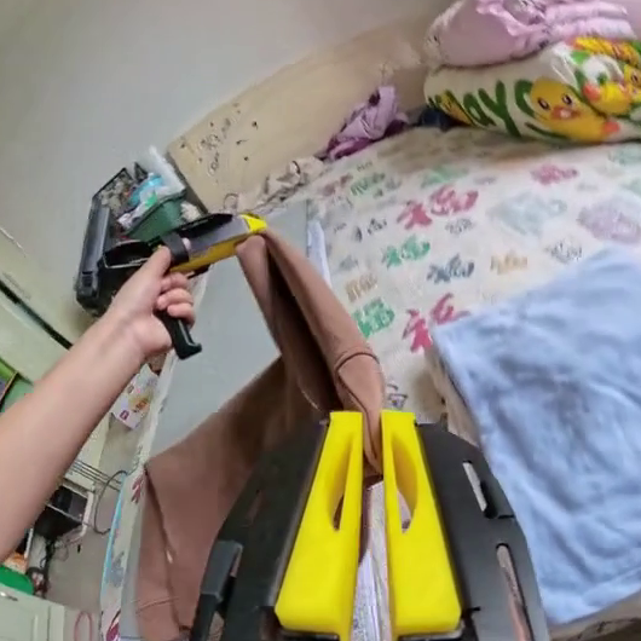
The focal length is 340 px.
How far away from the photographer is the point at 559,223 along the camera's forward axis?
0.56 metres

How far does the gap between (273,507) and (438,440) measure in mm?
52

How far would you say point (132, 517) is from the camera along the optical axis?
0.53 m

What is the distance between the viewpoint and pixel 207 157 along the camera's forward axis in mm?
2041

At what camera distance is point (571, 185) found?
63.1 cm

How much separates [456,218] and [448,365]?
19.46 inches

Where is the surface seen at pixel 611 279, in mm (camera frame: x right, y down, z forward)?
(329, -72, 310)

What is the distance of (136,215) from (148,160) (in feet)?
1.25

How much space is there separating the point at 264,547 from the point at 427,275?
63.3cm

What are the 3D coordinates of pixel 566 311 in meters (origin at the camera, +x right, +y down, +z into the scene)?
(0.271, -0.027, 0.323)

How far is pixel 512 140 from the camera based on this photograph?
1010 millimetres

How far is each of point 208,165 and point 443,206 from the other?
172.4 cm

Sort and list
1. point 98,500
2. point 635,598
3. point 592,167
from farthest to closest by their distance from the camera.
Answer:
1. point 98,500
2. point 592,167
3. point 635,598

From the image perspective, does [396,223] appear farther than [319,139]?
No

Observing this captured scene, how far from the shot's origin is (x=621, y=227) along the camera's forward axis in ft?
1.48

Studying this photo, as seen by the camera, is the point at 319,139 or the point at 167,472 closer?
the point at 167,472

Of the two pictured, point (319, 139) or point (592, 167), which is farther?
point (319, 139)

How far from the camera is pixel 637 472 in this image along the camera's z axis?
19.0cm

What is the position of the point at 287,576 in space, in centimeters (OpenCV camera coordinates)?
(-0.9, 5.1, 5.6)

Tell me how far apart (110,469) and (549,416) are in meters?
2.35

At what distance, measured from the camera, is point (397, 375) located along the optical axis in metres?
0.49

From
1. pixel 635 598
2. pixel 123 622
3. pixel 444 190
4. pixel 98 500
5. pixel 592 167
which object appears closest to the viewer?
pixel 635 598

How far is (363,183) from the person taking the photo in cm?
131.1
